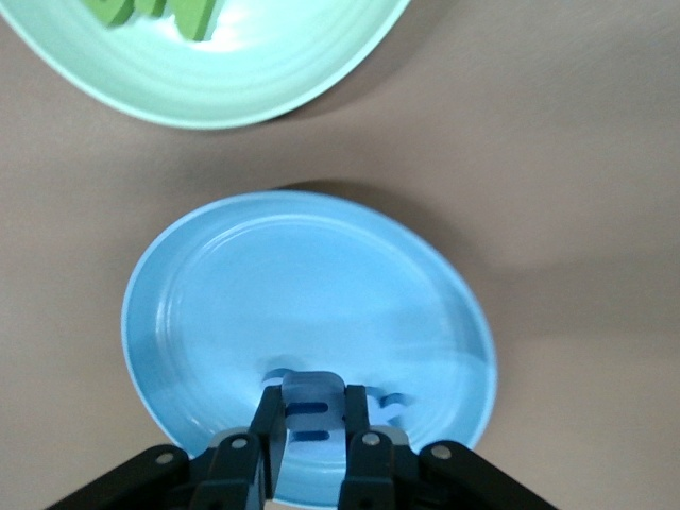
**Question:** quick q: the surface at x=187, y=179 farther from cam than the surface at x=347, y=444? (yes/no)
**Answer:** yes

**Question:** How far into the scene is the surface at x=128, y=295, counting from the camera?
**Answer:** 215 mm

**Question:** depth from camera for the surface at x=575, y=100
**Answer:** 172 mm

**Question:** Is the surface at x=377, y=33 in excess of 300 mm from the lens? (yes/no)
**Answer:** no

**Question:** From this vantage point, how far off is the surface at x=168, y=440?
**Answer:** 290 mm

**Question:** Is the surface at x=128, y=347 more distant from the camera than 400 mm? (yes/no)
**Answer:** no

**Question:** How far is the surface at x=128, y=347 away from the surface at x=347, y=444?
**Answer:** 162 mm

